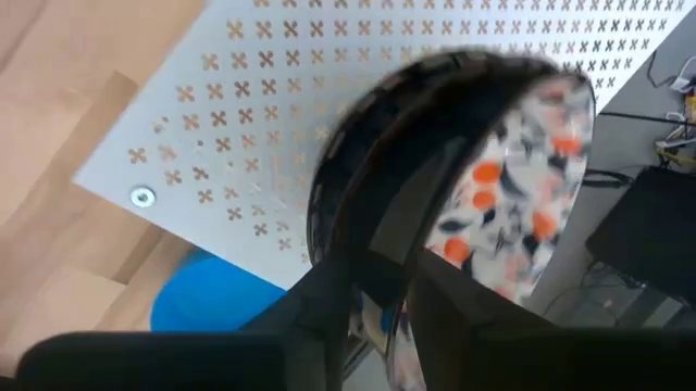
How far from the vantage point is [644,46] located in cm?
23.3

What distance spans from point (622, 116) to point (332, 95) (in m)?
2.179

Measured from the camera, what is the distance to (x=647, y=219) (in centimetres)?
189.0

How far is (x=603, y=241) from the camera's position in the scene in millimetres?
2007

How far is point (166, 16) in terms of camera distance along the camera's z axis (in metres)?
0.240

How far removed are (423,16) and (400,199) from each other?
0.385ft

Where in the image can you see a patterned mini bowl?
(522, 163)

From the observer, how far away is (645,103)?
1775 millimetres

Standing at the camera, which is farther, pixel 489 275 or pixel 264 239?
pixel 264 239

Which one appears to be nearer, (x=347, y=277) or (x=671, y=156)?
(x=347, y=277)

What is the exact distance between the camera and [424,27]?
0.558ft

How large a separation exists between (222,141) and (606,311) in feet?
9.816

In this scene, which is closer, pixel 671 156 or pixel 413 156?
pixel 413 156

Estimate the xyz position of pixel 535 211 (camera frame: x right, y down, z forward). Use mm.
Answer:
(84, 6, 154)

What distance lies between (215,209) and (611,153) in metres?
2.260

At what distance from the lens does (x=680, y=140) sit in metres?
2.006

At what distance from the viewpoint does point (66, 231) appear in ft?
0.883

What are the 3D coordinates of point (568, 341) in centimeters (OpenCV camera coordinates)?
(2.5, 1.6, 3.9)
